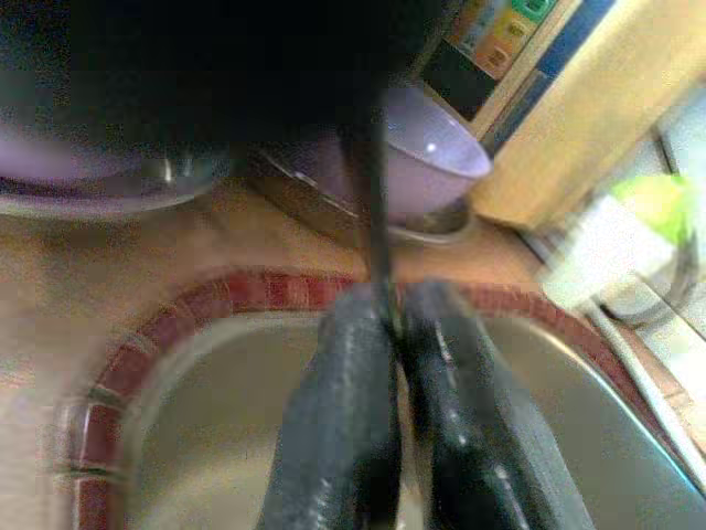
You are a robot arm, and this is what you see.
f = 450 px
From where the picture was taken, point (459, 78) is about 32.9 cm away.
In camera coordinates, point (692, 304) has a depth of 34.8 cm.
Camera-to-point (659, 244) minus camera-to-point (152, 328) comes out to 14.2 cm.
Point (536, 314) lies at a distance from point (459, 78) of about 18.3 cm.
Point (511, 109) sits 29.6 cm from the camera.
